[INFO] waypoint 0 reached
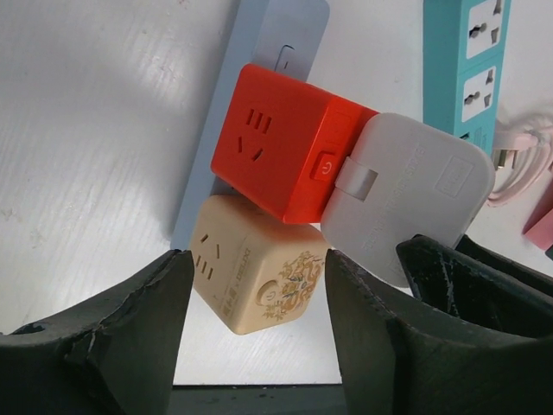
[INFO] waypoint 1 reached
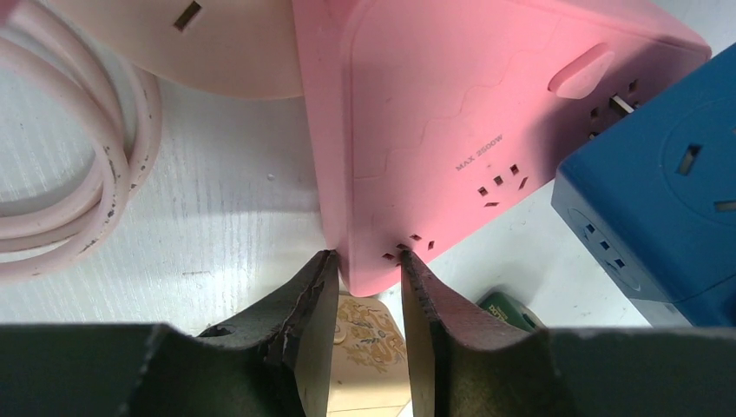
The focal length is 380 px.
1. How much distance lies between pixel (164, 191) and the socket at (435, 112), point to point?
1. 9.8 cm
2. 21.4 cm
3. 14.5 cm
1.
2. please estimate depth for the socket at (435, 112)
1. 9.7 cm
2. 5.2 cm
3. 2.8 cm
1.
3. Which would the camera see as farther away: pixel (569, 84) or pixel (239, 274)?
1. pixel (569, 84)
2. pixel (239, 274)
2.
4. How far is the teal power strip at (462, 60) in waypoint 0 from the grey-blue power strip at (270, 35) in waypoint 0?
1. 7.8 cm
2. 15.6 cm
2.
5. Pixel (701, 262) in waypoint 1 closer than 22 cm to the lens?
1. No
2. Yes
2.
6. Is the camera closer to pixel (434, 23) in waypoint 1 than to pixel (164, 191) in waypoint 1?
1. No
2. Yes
2.
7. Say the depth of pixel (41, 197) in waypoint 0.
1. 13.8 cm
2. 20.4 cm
2.
